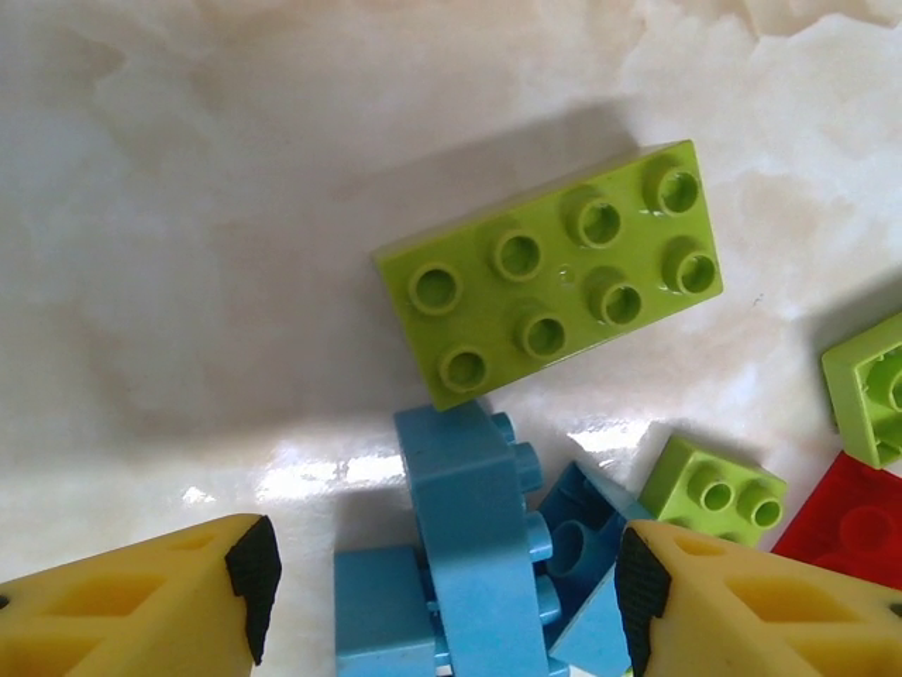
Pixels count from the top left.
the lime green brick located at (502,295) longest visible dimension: 62 millimetres.
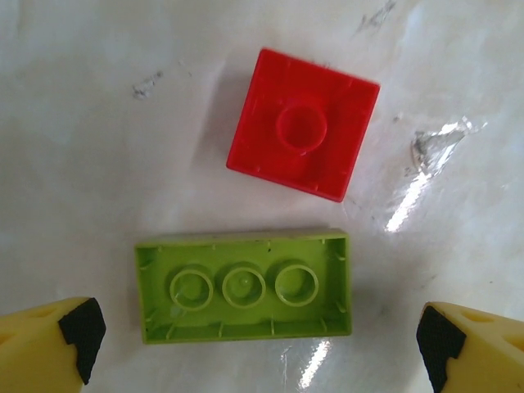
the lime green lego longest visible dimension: 65 millimetres.
